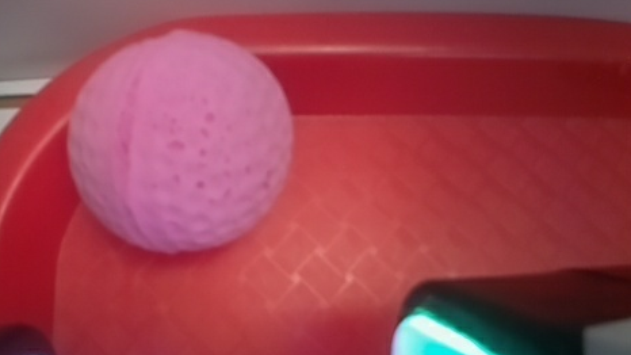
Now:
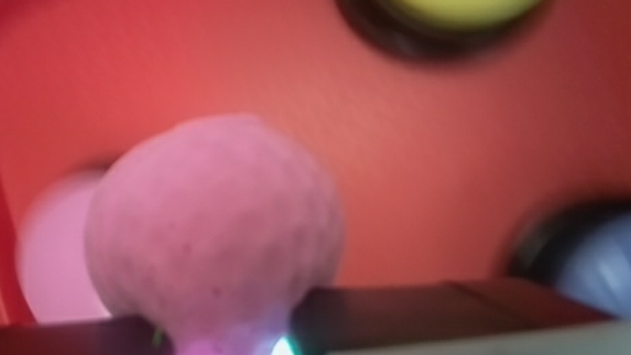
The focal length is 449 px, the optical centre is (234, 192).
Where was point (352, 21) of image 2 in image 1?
out of view
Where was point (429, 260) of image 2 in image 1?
out of view
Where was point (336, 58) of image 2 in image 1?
out of view
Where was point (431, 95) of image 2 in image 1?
out of view
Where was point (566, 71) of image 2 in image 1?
out of view
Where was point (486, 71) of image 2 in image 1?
out of view
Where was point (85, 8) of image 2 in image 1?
[347, 172]
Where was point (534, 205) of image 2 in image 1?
out of view
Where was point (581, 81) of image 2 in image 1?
out of view
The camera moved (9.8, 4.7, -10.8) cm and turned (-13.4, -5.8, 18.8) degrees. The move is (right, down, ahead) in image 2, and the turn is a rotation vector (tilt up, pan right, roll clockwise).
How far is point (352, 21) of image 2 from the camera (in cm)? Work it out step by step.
Match in image 1: out of view, so can't triangulate
Estimated depth ≈ 18.5 cm
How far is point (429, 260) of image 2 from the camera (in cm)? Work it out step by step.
Match in image 1: out of view, so can't triangulate
Estimated depth ≈ 18.4 cm
